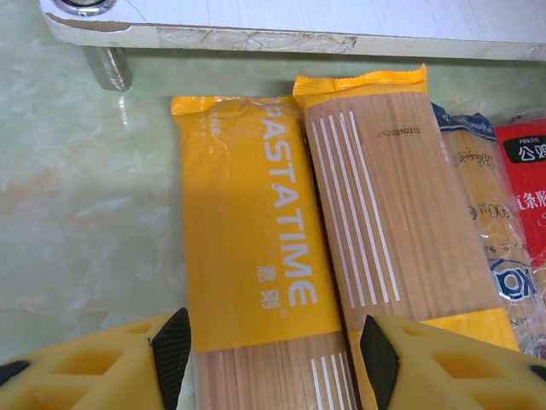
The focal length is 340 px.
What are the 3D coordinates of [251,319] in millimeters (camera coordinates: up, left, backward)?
(-57, 11, -168)

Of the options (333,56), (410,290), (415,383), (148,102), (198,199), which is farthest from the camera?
(333,56)

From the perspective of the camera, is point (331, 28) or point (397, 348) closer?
point (397, 348)

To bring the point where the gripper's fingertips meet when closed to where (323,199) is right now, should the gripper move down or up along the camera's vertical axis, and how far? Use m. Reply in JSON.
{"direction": "up", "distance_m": 0.033}

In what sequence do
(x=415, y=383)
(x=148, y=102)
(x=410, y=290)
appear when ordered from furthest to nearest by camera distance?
(x=148, y=102)
(x=410, y=290)
(x=415, y=383)

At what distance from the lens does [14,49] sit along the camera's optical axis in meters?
0.223

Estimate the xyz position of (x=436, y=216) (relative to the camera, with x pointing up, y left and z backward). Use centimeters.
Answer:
(-0.6, -8.8, -17.9)

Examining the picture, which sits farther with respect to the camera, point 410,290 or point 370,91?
point 370,91

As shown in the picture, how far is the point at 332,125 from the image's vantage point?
198mm

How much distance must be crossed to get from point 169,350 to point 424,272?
135 mm

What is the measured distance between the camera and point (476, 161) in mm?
218

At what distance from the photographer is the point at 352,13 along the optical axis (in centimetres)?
20.8

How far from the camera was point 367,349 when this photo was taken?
9.3 cm

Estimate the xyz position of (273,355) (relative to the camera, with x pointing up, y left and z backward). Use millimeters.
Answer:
(-73, 0, -163)

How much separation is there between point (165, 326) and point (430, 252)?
0.142m

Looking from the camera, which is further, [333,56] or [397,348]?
[333,56]

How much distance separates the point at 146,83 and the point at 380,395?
23.3 cm

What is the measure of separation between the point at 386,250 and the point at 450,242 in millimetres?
36

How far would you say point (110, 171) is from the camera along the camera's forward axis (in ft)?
0.682

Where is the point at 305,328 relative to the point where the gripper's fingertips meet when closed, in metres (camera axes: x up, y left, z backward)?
(-0.033, -0.015, -0.074)

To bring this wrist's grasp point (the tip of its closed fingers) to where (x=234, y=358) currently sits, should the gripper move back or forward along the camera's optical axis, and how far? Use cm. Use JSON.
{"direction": "forward", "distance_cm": 6.7}

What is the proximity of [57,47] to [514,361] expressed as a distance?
29.2 cm

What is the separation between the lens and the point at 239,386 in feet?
0.519

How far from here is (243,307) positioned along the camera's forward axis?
17.0 centimetres

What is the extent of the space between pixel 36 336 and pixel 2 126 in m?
0.128

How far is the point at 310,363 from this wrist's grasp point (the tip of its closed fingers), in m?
0.086

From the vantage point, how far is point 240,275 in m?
0.175
